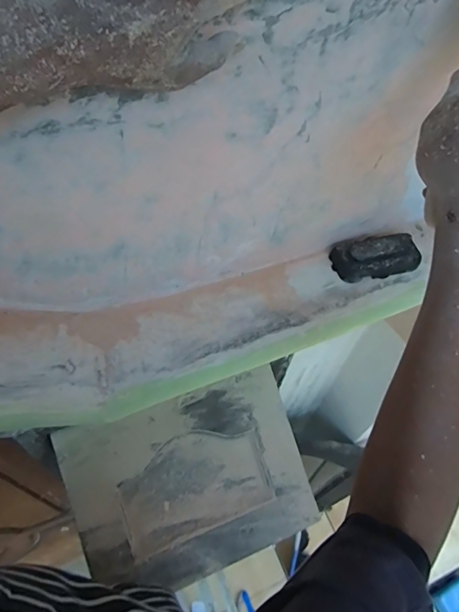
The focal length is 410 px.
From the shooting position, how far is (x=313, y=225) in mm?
469

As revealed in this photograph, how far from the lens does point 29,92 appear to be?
205 mm

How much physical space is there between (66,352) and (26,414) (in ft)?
0.225

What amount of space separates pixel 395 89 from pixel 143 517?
25.90 inches

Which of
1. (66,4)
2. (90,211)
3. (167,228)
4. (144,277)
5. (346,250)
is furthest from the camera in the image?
(346,250)

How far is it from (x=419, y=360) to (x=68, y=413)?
291 mm

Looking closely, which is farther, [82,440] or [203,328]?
[82,440]

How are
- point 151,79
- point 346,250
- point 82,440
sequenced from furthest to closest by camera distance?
1. point 82,440
2. point 346,250
3. point 151,79

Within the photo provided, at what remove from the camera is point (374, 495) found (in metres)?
0.291

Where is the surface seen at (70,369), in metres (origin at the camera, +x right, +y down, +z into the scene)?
(-0.148, 0.059, 0.381)

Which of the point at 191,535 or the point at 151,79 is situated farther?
the point at 191,535

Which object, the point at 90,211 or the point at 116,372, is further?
the point at 116,372

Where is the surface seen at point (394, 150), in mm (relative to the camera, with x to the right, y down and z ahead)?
(168, -159, 419)

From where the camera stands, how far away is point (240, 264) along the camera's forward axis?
46.6cm

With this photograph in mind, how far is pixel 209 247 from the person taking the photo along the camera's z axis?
0.422 meters

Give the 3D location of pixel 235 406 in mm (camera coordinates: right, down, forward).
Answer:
(10, 171, 698)

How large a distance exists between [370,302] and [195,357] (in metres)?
0.216

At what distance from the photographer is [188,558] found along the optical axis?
2.118 ft

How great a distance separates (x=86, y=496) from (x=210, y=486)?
194 mm

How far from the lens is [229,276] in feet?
1.563

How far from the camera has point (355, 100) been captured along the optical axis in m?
0.353

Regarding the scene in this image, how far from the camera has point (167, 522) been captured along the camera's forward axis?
2.143 feet

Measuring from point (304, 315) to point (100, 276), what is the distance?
22.3 centimetres
